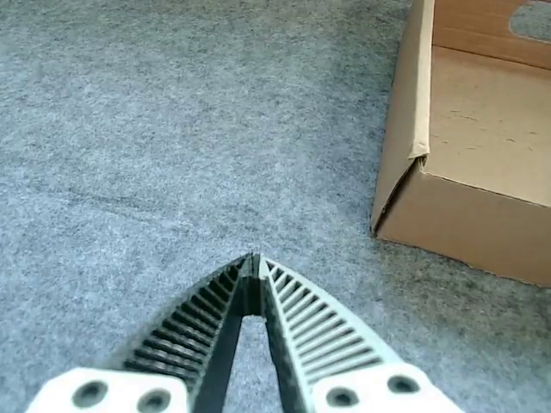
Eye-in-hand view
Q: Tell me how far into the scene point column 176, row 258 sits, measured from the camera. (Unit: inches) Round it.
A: about 7 inches
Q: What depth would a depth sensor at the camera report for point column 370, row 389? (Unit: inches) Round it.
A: about 3 inches
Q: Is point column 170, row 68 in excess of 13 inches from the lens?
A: no
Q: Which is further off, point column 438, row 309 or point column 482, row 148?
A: point column 482, row 148
